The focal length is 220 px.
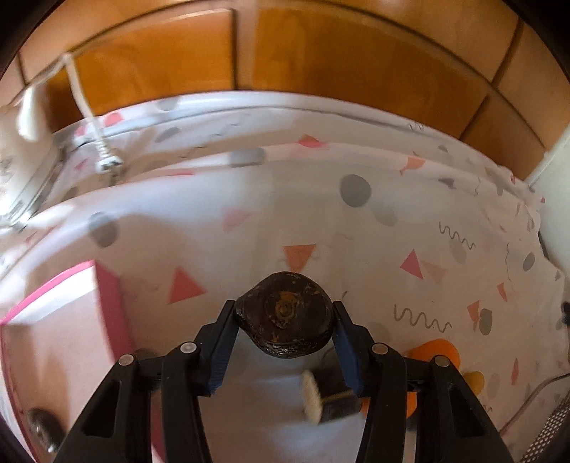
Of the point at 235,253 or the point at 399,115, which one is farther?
the point at 399,115

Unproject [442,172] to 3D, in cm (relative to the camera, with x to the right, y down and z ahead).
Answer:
(18.5, -8.8, 19.4)

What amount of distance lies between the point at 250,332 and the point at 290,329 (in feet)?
0.06

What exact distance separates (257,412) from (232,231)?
128 millimetres

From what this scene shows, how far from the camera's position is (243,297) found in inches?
4.27

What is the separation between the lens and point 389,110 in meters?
0.24

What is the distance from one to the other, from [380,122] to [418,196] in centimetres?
12.7

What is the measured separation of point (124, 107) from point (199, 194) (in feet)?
0.71

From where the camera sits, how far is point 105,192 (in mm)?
131

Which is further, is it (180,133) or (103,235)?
(180,133)

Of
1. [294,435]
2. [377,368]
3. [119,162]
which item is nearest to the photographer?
[377,368]

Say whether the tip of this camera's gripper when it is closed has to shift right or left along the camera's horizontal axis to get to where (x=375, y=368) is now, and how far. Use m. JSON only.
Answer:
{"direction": "right", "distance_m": 0.033}

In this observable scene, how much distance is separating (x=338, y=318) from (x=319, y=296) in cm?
1.6

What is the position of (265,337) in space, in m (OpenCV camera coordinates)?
(-0.008, 0.041, 0.095)

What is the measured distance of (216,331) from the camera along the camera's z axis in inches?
3.31

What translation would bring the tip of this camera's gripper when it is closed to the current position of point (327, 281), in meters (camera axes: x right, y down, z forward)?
(0.032, -0.011, 0.024)

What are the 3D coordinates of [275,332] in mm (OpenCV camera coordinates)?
(-4, 39, 96)

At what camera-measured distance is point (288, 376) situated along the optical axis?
0.12m

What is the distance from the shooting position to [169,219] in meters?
0.15

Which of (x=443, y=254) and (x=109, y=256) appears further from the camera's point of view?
(x=443, y=254)

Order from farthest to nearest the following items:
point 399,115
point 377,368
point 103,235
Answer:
point 399,115 > point 103,235 > point 377,368

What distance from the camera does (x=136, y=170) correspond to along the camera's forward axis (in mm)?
181

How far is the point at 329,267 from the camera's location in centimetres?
15.9

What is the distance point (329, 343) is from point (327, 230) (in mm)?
86

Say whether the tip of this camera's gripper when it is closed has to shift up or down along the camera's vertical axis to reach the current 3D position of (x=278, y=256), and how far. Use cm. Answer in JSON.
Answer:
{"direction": "up", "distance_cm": 2.8}

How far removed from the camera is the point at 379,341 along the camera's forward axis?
13.7cm

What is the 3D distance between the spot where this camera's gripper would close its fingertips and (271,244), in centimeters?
4.9
